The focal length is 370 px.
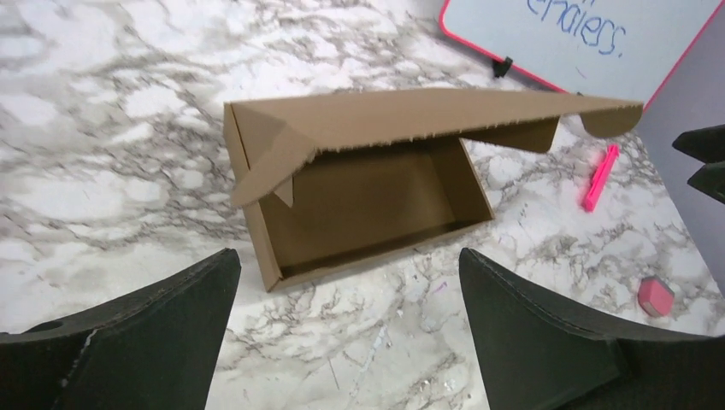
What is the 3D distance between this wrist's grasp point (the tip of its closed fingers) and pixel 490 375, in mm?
66

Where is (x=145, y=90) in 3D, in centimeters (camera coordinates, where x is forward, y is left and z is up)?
(39.2, 23.5, 12.7)

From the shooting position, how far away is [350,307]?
391 millimetres

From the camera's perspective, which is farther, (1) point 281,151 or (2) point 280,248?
(2) point 280,248

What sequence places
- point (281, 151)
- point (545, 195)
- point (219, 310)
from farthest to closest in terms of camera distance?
point (545, 195) → point (281, 151) → point (219, 310)

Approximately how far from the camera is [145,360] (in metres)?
0.084

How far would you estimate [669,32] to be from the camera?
0.605m

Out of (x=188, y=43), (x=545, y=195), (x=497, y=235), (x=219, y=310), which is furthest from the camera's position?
(x=545, y=195)

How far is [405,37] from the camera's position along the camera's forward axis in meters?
0.575

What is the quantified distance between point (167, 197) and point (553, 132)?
369 mm

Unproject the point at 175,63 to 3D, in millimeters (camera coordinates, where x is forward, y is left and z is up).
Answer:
(417, 216, 165)

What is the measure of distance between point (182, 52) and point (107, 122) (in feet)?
0.394

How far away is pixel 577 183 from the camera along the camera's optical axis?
0.603 meters

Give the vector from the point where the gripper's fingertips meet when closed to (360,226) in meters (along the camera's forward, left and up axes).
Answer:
(0.277, -0.001, -0.001)

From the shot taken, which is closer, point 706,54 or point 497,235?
point 497,235

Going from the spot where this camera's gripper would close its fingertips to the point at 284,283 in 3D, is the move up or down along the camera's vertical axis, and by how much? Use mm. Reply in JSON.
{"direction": "down", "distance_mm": 48}

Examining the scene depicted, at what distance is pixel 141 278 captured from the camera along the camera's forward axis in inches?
13.01

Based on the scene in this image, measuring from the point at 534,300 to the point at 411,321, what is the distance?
33.7cm

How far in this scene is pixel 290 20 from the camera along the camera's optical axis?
19.72 inches

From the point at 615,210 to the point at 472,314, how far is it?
24.38 inches

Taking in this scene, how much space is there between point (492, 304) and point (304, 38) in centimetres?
48.1

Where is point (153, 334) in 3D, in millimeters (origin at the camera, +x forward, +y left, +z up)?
(88, 51, -30)

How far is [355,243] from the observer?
0.417 metres

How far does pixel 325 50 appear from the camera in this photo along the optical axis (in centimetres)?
50.5

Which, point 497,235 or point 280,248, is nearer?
point 280,248

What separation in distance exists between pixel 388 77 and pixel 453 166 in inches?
6.67

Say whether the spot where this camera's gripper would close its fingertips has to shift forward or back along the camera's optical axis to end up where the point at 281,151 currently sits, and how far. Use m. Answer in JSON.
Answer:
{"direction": "forward", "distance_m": 0.036}
